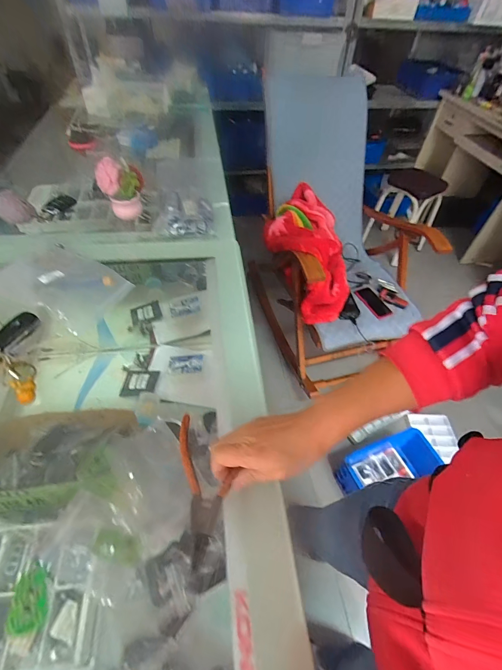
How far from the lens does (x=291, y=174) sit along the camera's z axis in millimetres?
1624

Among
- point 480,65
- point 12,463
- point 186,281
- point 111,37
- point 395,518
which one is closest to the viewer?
point 395,518

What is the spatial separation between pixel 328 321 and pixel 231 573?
3.111 feet

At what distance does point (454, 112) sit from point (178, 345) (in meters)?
1.848

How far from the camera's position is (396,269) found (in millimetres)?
1982

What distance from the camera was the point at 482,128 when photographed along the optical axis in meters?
1.619

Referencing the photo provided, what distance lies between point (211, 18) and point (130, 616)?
5.967 ft

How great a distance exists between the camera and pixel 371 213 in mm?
1372

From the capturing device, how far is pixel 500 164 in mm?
1450

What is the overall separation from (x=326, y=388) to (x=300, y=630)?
107.4cm

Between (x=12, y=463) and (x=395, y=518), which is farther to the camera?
(x=12, y=463)

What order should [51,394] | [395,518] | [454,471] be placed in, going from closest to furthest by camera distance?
[454,471], [395,518], [51,394]

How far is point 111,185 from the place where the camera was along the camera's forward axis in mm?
587

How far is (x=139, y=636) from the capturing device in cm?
47.7

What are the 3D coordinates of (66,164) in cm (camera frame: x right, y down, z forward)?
(-62.0, -57.2, 108.0)

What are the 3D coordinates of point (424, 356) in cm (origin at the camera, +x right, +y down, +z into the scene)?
(16.6, 2.0, 30.7)

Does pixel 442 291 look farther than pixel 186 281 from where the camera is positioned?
Yes

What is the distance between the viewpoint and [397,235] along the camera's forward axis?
1278 millimetres

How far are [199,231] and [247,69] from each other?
137.1cm

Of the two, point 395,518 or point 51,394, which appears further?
point 51,394

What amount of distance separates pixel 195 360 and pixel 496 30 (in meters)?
2.028

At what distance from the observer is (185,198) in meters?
0.659

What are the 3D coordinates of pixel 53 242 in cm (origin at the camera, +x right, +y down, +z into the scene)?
(-35.3, -16.6, 57.5)
